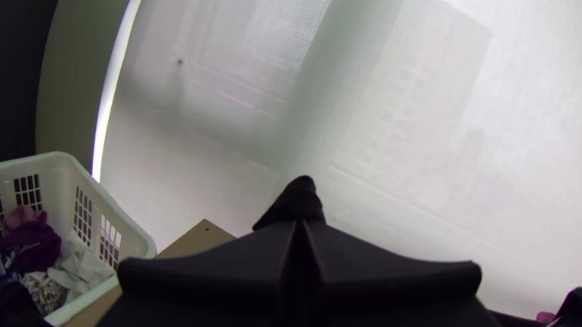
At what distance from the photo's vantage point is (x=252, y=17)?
44.7 centimetres

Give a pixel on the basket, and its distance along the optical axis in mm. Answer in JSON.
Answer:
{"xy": [131, 226], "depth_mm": 410}

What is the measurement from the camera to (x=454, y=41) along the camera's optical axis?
374 mm

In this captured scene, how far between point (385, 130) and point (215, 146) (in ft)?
1.112

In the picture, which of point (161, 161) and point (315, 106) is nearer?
point (315, 106)

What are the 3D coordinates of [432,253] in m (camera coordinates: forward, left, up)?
(0.475, -0.301, -0.195)

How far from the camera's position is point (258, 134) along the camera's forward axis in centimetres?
50.1

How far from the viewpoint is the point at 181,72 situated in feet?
1.658

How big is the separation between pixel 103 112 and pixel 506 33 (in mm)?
992

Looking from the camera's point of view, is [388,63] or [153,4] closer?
[388,63]

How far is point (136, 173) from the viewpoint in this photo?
1.962ft

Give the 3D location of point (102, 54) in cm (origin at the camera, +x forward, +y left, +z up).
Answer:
(53.1, 52.2, 29.3)

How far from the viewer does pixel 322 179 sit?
49.4cm

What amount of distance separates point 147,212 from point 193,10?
0.517 m

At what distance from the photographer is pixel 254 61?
18.43 inches

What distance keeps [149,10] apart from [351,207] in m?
0.652

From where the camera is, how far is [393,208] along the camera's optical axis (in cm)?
47.6
